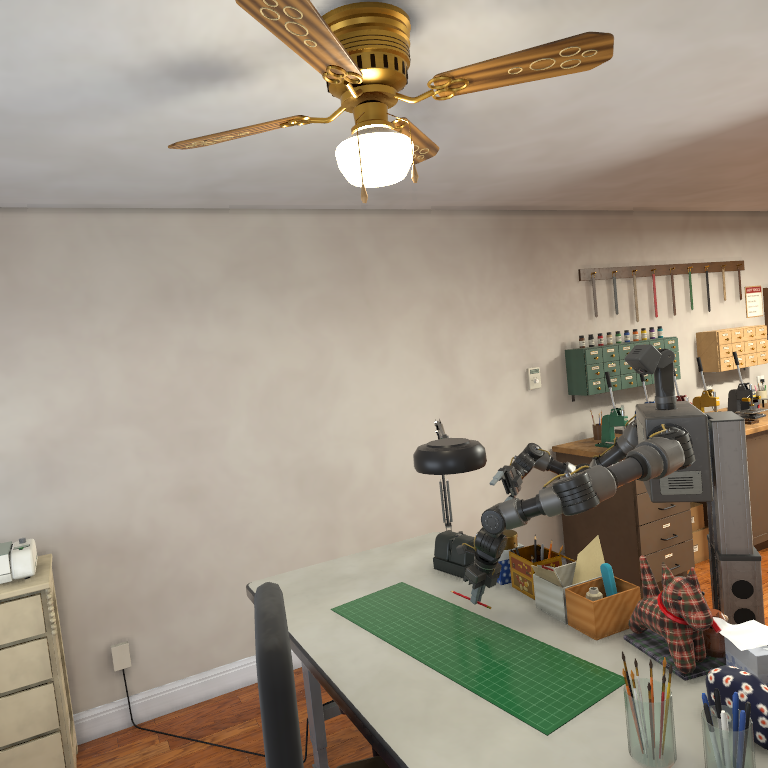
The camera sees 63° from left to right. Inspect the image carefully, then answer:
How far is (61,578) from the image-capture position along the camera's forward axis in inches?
110.99

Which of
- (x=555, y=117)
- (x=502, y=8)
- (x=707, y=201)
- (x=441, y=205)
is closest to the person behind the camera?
(x=502, y=8)

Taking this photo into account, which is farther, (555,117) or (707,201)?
(707,201)

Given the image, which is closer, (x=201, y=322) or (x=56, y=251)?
(x=56, y=251)

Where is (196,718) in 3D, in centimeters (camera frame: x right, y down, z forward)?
(-89.3, 159.3, 295.7)

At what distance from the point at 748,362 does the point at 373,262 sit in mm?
3198

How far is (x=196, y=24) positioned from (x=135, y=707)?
2918 mm

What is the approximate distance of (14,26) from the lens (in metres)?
1.336

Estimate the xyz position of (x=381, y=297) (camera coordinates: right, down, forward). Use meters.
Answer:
(-0.014, -0.495, 3.550)

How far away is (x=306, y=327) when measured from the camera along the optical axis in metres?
3.345

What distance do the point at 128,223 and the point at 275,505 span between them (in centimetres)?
157.4

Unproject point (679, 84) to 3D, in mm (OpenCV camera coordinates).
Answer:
(994, -1008, 2090)

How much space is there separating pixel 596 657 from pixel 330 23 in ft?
5.524

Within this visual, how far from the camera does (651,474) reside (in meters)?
1.721

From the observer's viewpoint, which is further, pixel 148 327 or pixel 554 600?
pixel 148 327

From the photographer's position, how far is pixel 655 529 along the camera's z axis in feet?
12.062

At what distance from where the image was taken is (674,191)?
393.1 centimetres

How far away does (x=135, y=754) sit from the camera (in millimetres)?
2730

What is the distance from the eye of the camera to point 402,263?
3610 mm

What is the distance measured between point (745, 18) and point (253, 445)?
2609mm

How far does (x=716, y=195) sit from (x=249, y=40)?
3.786 meters

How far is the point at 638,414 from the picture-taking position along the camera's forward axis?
2.137 meters

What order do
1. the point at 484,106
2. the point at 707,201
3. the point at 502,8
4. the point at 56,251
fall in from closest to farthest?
the point at 502,8 → the point at 484,106 → the point at 56,251 → the point at 707,201
